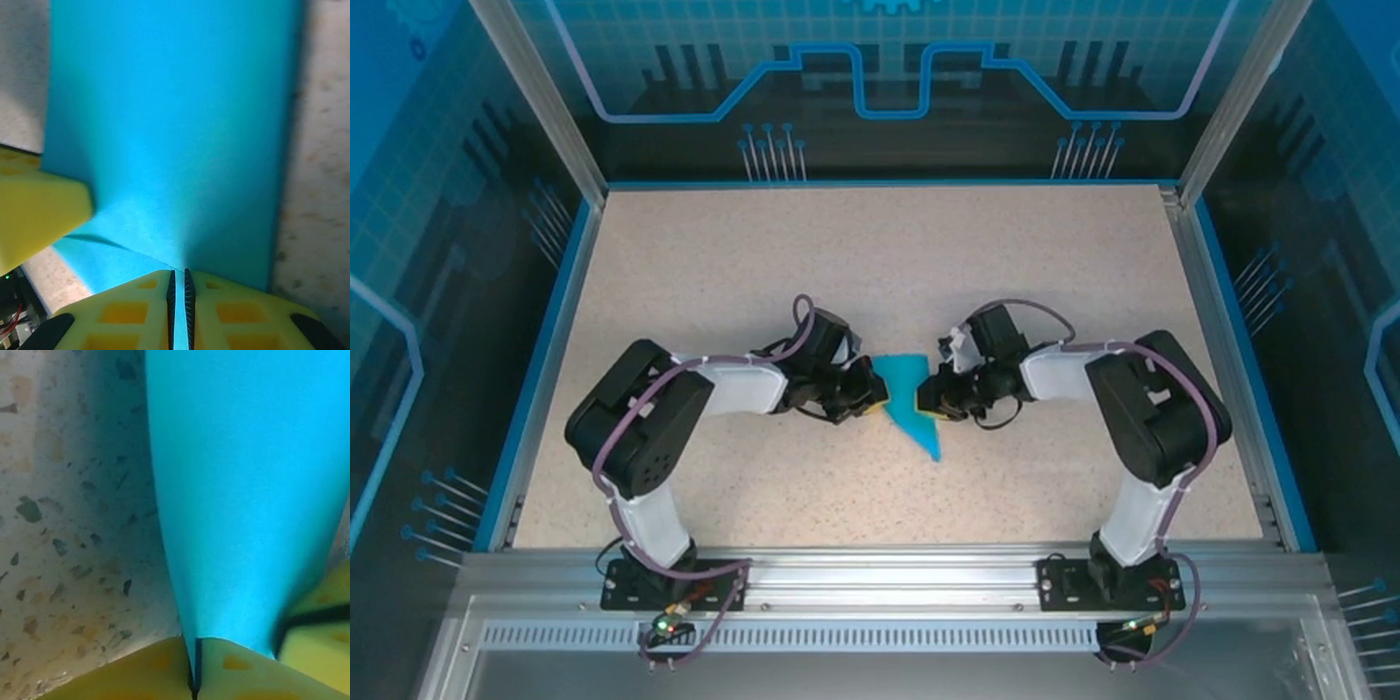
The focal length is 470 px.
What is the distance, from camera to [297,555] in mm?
132

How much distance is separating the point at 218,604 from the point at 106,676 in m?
0.045

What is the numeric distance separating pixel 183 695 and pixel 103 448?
0.040 meters

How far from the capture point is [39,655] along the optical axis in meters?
0.086

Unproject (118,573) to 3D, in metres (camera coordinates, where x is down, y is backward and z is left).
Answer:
(0.009, -0.091, 0.011)

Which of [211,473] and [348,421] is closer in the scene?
[211,473]

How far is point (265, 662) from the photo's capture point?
7.9cm

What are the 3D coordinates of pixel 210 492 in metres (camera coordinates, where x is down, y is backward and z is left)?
(-0.007, -0.099, -0.007)

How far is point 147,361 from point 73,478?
0.074 feet

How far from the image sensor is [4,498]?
6.9 centimetres

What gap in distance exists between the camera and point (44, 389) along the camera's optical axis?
0.066 m

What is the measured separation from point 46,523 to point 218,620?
0.183 feet

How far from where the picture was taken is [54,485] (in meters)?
0.074

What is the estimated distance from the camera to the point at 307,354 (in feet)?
0.336

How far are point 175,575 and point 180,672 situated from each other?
0.027 m

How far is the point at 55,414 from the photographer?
0.069 m

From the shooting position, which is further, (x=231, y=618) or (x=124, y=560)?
(x=231, y=618)

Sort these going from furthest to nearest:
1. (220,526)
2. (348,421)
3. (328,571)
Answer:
(328,571) → (348,421) → (220,526)

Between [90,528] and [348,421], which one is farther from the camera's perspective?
[348,421]

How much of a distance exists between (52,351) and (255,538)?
0.069 metres

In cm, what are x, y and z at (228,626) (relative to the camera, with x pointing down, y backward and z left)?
(2.5, -11.9, -1.3)

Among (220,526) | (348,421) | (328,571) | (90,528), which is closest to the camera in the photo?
(90,528)

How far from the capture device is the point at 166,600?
105 mm
